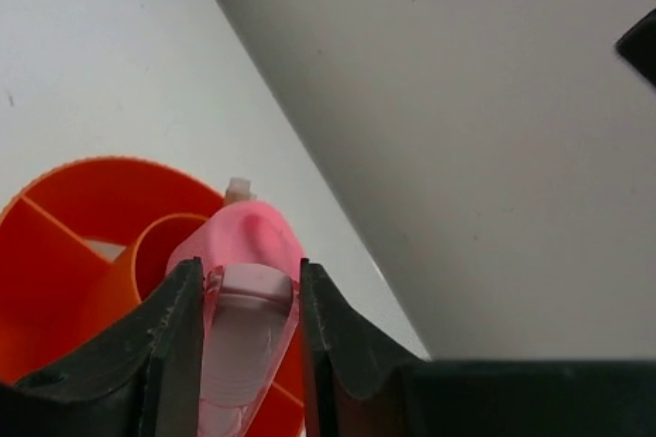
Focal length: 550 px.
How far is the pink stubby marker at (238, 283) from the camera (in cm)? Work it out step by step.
True span: about 6.3 cm
Edges: (225, 208), (259, 405)
Apparent span = sqrt((259 - 225)^2 + (405 - 208)^2) = 200 px
Depth = focal length * true span / apparent span = 550 * 6.3 / 200 = 17.3 cm
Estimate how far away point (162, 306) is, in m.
0.11
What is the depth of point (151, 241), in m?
0.21
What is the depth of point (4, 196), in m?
0.30
